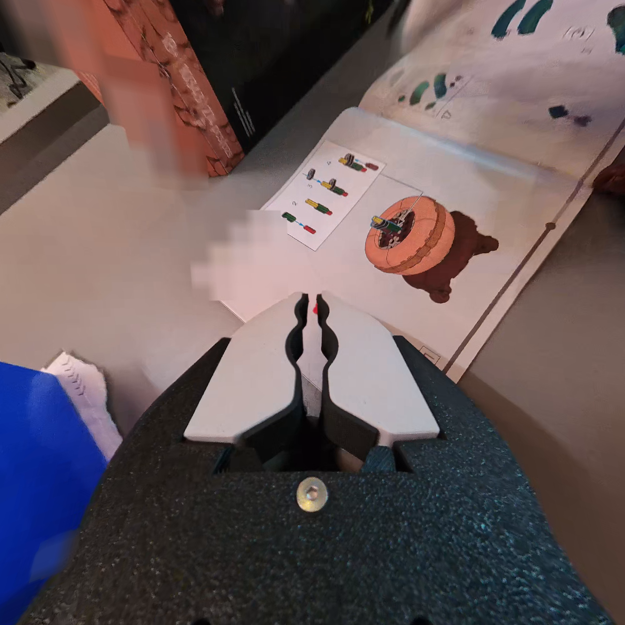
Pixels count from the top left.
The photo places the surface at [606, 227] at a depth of 15 cm.
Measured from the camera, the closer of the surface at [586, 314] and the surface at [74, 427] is the surface at [586, 314].
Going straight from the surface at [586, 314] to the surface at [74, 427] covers 29 cm.
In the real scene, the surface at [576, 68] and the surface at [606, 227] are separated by 14 cm, point to point.
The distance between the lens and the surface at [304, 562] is 4 cm.
